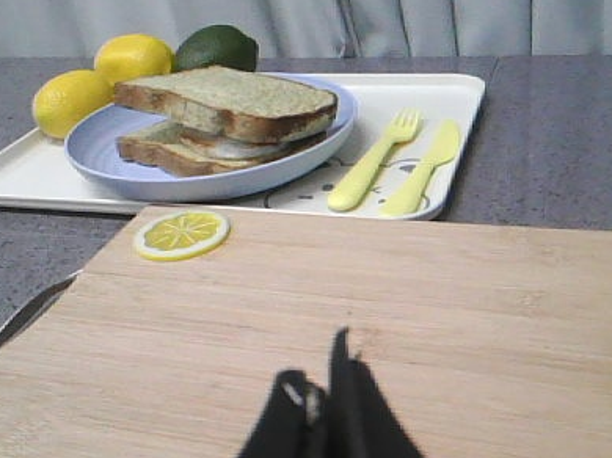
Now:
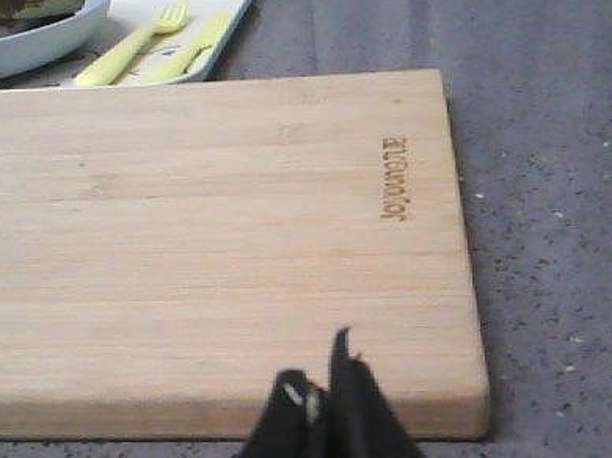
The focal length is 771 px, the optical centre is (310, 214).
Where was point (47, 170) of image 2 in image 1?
[321, 315]
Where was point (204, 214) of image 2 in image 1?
[463, 393]
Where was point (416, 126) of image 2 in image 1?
out of view
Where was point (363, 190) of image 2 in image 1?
[609, 389]
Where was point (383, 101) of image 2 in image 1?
out of view
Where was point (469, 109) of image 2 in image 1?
out of view
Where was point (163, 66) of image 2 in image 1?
[405, 188]
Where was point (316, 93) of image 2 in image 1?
[555, 252]
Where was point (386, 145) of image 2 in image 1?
out of view
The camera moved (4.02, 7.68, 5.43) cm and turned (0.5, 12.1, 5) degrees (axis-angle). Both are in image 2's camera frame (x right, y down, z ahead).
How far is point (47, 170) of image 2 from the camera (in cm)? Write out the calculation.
In image 1: (321, 315)
Lens distortion: small
Corrected for the turn = (321, 315) rotated by (-0.5, -12.1, -5) degrees = (166, 330)
Parallax in y = 330 - 170 = 160 px
Pixels from centre = 330 - 214 = 116 px
Depth = (focal length × move down - pixels from centre × move ahead) / parallax = (771 × 7.68 - 116 × 5.43) / 160 = (5921.28 - 629.88) / 160 = 5291.4 / 160 = 33.1 cm
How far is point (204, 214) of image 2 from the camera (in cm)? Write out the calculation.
In image 1: (463, 393)
Lens distortion: small
Corrected for the turn = (463, 393) rotated by (-0.5, -12.1, -5) degrees = (313, 390)
Parallax in y = 390 - 214 = 176 px
Pixels from centre = 390 - 214 = 176 px
Depth = (focal length × move down - pixels from centre × move ahead) / parallax = (771 × 7.68 - 176 × 5.43) / 176 = (5921.28 - 955.68) / 176 = 4965.6 / 176 = 28.2 cm
